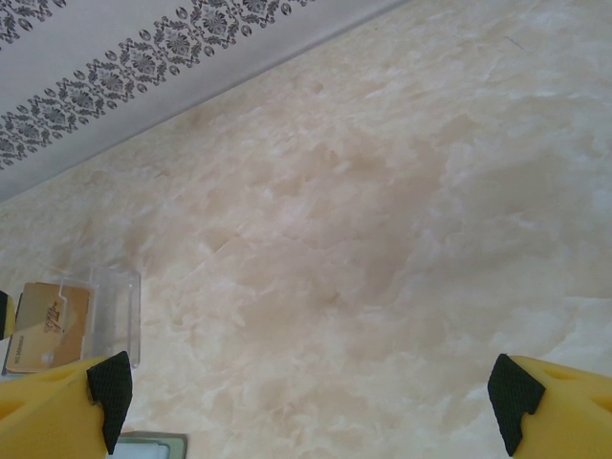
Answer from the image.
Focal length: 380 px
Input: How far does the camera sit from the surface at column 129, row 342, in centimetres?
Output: ~36.4 cm
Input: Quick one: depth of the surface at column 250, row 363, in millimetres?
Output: ~296 mm
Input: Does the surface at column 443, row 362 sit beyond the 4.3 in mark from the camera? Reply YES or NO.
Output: YES
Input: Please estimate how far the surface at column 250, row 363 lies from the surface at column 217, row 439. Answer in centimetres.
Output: ~5.8 cm
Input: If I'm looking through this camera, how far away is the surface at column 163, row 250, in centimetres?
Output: ~41.1 cm
